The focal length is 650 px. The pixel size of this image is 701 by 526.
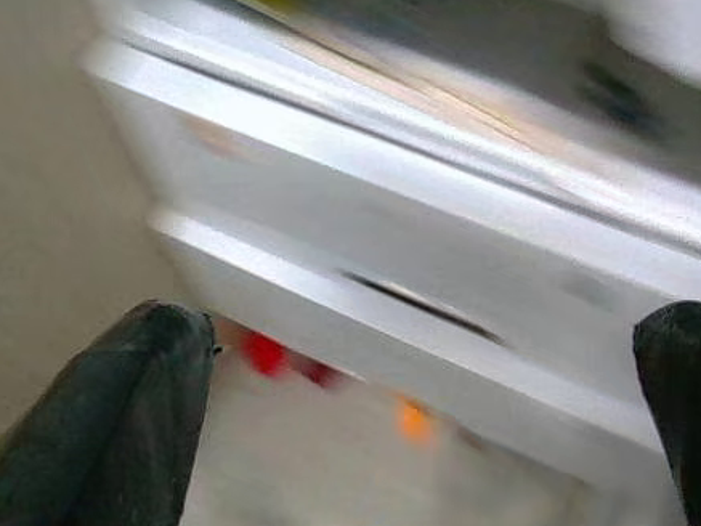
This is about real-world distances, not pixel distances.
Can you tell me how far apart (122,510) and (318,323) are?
1.468 ft

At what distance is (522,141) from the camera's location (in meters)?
0.276

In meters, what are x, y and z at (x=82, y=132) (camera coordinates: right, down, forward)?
(-0.144, -0.070, 0.361)

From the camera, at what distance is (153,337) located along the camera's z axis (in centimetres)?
8.1

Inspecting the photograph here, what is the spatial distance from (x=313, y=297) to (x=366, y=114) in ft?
0.653

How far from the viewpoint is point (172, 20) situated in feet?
1.107

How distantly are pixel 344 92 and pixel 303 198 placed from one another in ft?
0.257

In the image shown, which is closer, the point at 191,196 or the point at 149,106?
the point at 149,106

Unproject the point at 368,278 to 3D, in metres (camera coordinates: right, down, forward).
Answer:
(0.011, 0.011, 0.427)

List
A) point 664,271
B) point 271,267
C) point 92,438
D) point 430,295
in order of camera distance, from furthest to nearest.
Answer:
point 271,267, point 430,295, point 664,271, point 92,438

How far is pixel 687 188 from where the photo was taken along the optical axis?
0.259 m

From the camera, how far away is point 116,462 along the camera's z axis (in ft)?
0.217

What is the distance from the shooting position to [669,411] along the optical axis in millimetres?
89

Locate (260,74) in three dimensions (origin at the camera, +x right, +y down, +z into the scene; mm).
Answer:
(-44, -92, 327)

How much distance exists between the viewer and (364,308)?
460mm

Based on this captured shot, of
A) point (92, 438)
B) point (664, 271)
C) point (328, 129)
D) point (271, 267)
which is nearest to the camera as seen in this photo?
point (92, 438)

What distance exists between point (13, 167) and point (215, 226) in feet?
0.544

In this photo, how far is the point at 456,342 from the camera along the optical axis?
429 millimetres

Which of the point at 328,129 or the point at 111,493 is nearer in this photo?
the point at 111,493

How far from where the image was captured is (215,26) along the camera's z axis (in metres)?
0.329

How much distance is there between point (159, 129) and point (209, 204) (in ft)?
0.275

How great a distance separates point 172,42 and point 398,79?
0.426 feet

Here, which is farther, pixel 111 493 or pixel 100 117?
pixel 100 117
